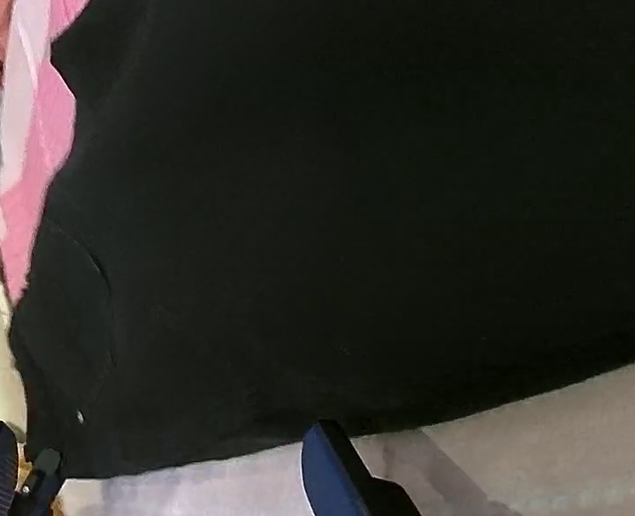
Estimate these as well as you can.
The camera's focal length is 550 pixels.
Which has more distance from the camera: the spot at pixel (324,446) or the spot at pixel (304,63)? the spot at pixel (304,63)
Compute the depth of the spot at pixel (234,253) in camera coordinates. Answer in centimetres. roughly 16.6cm
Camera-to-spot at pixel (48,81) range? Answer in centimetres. roughly 41.5cm
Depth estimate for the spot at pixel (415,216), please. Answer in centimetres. roughly 11.4cm
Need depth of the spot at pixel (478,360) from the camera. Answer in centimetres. roughly 10.5cm
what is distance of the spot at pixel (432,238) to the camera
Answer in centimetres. roughly 11.1cm
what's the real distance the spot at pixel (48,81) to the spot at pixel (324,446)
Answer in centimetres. roughly 42.8cm
